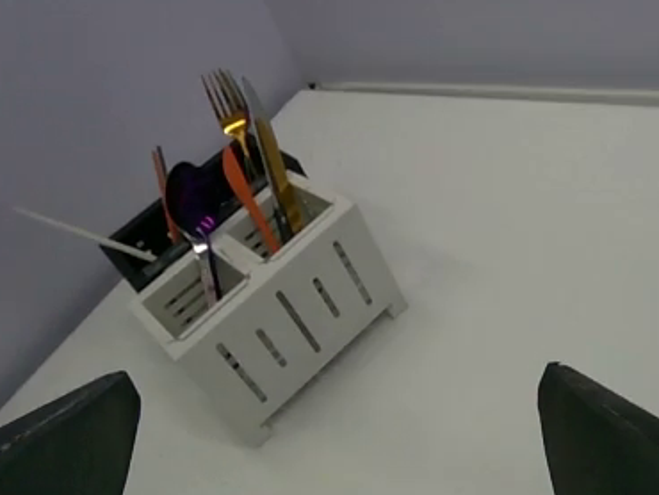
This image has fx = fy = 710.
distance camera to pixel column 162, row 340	534 mm
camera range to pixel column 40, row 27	789 mm
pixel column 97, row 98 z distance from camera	848 mm
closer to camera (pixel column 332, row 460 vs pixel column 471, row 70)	Pixel column 332, row 460
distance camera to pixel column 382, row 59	949 mm
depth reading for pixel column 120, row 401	140 mm
